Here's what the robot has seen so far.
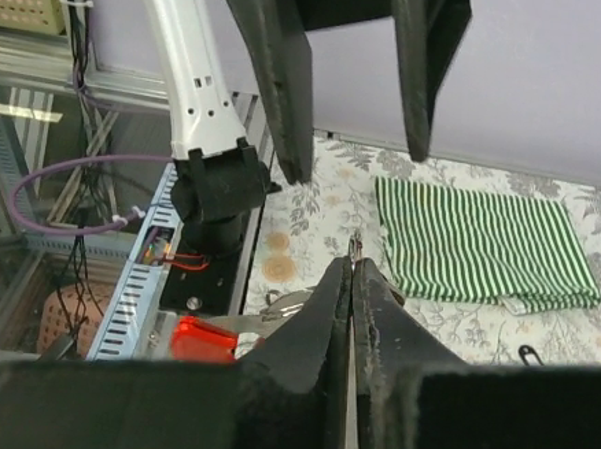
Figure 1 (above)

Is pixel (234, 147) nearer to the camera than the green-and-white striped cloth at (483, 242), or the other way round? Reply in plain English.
Closer: pixel (234, 147)

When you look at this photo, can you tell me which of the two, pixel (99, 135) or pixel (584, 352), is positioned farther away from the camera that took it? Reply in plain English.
Pixel (99, 135) sits farther back.

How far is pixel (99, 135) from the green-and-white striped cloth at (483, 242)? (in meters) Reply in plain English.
Estimated: 0.548 m.

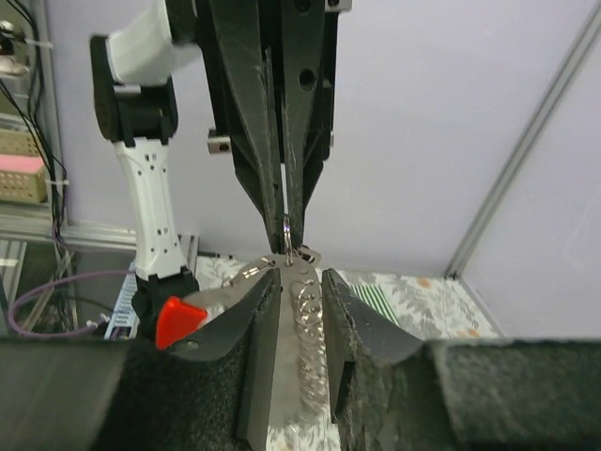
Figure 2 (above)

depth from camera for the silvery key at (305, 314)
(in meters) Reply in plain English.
About 0.171 m.

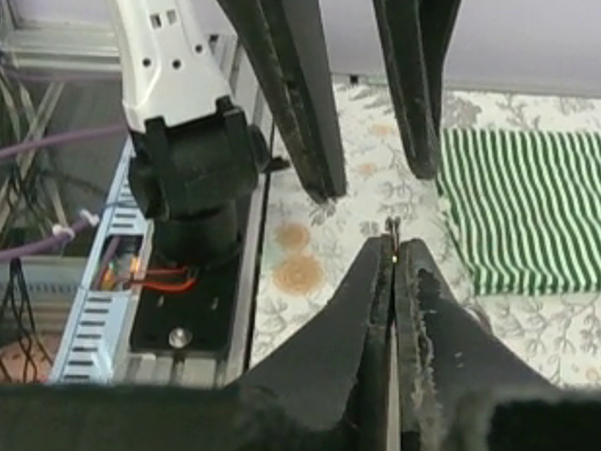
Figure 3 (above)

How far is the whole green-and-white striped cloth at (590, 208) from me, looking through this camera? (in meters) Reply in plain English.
Looks like 0.651 m.

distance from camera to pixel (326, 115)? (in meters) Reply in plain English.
0.174 m.

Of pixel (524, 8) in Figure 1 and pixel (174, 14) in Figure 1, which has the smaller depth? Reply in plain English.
Pixel (174, 14) in Figure 1, by the look of it.

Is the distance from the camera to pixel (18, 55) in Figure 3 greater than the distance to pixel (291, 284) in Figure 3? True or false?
True.

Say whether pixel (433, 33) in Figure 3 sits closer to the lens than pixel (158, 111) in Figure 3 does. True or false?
True.

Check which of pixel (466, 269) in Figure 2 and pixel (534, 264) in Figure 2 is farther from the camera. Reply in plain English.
I'd go with pixel (466, 269) in Figure 2.

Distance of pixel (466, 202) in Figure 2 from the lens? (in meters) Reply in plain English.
Roughly 0.960 m from the viewpoint.

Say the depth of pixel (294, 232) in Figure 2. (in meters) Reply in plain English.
It's about 0.173 m away.

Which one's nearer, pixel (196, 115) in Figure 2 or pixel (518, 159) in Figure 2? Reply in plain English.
It looks like pixel (196, 115) in Figure 2 is nearer.

